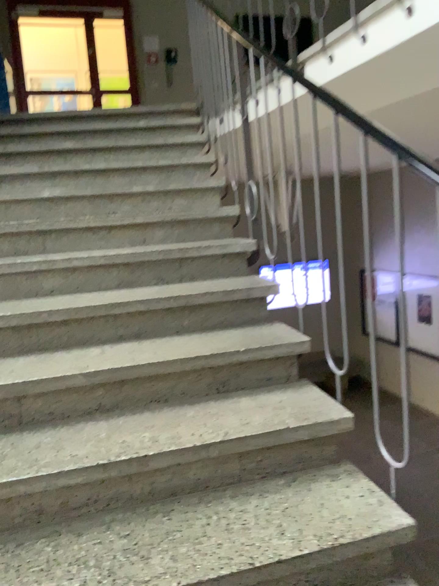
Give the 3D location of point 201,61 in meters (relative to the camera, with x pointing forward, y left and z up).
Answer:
(3.37, 0.12, 1.55)

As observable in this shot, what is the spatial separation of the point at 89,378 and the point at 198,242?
873 millimetres

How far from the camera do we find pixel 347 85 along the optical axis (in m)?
2.61

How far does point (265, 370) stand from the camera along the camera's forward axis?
171 cm

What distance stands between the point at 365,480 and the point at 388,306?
512 mm

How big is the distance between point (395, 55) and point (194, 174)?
1247 millimetres

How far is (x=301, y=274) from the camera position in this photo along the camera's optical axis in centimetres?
174

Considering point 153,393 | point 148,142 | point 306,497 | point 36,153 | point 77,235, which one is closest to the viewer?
point 306,497

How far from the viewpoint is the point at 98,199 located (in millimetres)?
2561

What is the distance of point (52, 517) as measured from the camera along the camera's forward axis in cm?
128

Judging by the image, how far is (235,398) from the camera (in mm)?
1624

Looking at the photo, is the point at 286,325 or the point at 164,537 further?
the point at 286,325

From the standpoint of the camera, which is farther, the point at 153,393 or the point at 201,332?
the point at 201,332

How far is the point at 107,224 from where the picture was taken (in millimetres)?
2371

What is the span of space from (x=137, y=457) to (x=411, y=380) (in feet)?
2.41

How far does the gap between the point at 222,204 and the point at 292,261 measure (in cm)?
93

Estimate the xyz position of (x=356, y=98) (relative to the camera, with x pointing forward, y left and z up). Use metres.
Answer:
(2.73, -0.77, 1.05)

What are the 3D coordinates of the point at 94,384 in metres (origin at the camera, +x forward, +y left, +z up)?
(1.57, 0.40, -0.31)

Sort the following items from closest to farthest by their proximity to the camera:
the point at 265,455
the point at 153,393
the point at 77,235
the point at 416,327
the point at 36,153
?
the point at 416,327 → the point at 265,455 → the point at 153,393 → the point at 77,235 → the point at 36,153

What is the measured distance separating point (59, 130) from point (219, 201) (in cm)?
153

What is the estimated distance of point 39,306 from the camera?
183 cm

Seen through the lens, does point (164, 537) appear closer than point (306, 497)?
Yes

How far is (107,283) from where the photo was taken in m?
2.10
